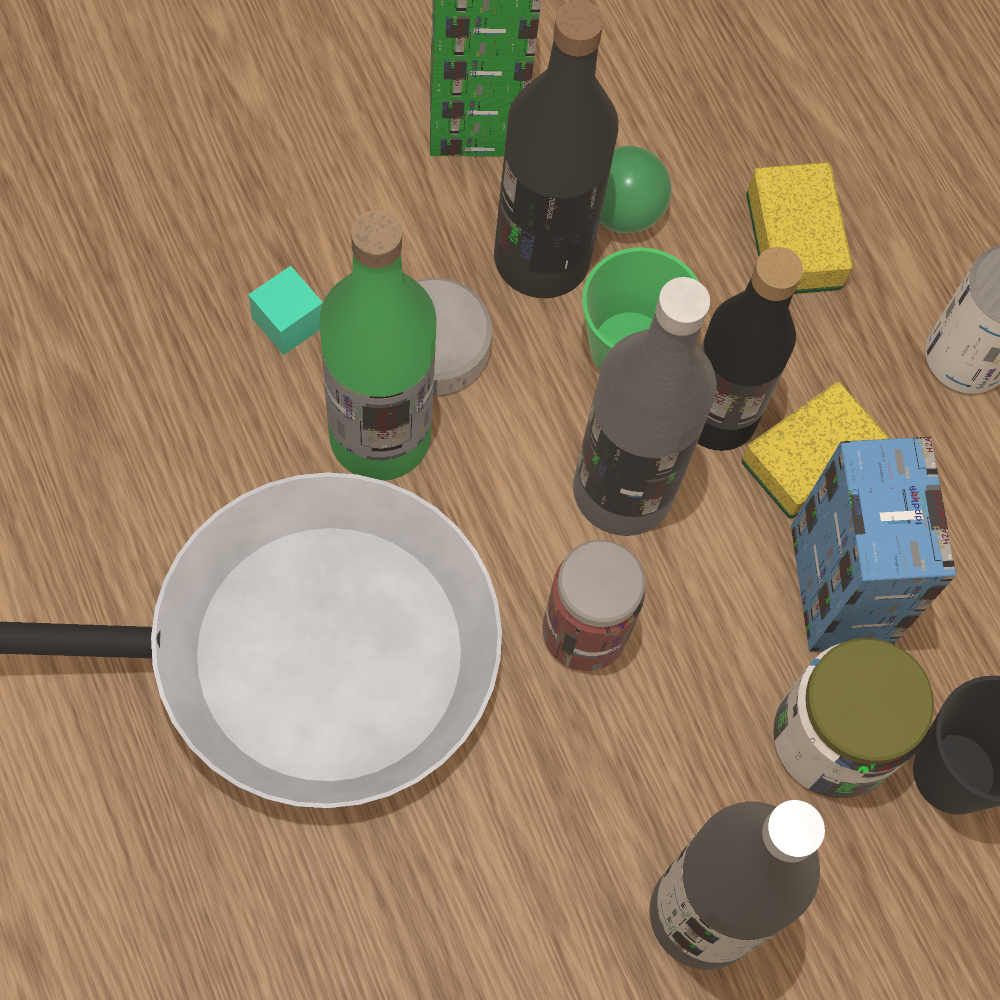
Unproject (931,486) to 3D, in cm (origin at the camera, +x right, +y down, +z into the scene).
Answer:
(28.1, -0.9, 117.9)

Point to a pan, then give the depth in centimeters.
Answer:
[314,640], 128.1 centimeters

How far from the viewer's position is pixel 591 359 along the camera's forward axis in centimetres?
137.8

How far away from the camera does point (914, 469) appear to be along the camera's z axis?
1.182 m

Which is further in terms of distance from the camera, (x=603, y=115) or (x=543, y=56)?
(x=543, y=56)

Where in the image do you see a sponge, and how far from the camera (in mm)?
(802,221), 1388 mm

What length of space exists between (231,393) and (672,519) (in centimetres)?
34.2

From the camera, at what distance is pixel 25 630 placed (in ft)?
3.985

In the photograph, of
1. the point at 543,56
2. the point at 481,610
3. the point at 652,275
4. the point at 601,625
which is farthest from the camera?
the point at 543,56

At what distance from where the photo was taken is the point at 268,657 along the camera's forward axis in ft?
4.183

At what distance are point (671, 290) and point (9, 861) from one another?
58.7 cm

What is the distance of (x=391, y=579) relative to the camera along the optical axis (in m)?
1.301

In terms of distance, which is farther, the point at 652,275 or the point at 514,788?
the point at 652,275

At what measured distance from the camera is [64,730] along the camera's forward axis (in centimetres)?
125.2

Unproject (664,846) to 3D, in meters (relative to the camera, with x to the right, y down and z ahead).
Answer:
(0.113, 0.239, 1.246)

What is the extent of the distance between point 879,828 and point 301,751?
40.6 centimetres

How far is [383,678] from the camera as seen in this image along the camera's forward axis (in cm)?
127.4

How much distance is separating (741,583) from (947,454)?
0.635ft

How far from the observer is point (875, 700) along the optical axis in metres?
1.179
